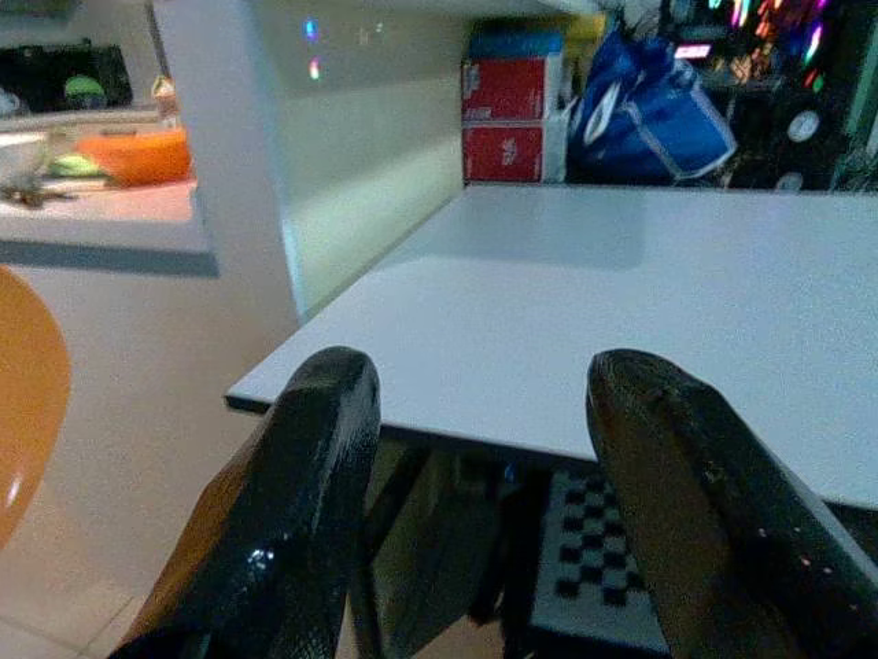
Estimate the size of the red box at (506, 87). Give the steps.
True size ≈ 16.6 cm
Edge pixels: (463, 87), (559, 87)
Apparent size = 559 - 463 = 96 px
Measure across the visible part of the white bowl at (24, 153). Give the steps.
True size ≈ 6.4 cm
Edge pixels: (24, 133), (24, 176)
Apparent size = 176 - 133 = 43 px
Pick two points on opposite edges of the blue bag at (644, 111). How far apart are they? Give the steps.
True size ≈ 25.7 cm
Edge pixels: (579, 100), (727, 125)
Apparent size = sqrt((727 - 579)^2 + (125 - 100)^2) = 150 px
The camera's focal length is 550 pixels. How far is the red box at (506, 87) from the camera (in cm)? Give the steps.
Distance from the camera = focal length * true size / apparent size = 550 * 16.6 / 96 = 95.1 cm
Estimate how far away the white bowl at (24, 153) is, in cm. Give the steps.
Distance from the camera = focal length * true size / apparent size = 550 * 6.4 / 43 = 81.9 cm
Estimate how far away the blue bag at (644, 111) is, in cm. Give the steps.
Distance from the camera = focal length * true size / apparent size = 550 * 25.7 / 150 = 94.2 cm
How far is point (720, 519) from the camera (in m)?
0.061
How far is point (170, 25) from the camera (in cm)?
46.3
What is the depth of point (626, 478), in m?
0.087
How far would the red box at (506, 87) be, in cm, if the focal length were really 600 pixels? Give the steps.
Distance from the camera = focal length * true size / apparent size = 600 * 16.6 / 96 = 103.8 cm
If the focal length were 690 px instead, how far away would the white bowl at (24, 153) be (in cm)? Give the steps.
Distance from the camera = focal length * true size / apparent size = 690 * 6.4 / 43 = 102.7 cm
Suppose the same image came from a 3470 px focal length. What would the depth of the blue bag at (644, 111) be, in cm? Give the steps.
Distance from the camera = focal length * true size / apparent size = 3470 * 25.7 / 150 = 594.5 cm
